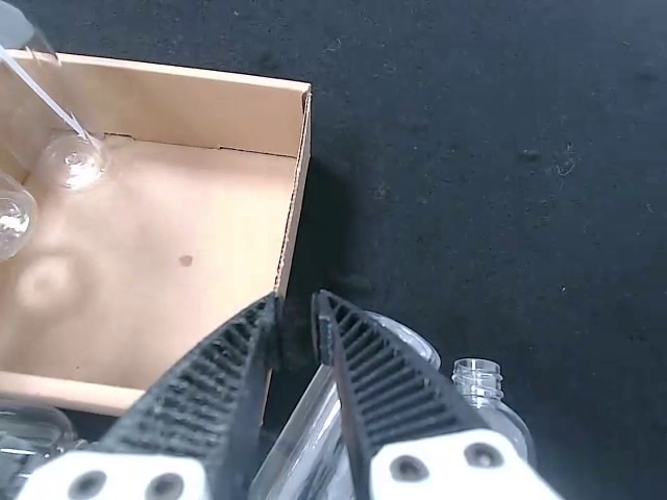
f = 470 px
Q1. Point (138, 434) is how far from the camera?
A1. 8.7 cm.

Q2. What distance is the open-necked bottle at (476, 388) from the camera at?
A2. 18.3 cm.

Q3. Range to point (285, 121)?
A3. 23.1 cm.

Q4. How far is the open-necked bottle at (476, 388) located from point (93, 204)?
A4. 20.3 cm.

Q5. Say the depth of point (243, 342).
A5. 11.5 cm.

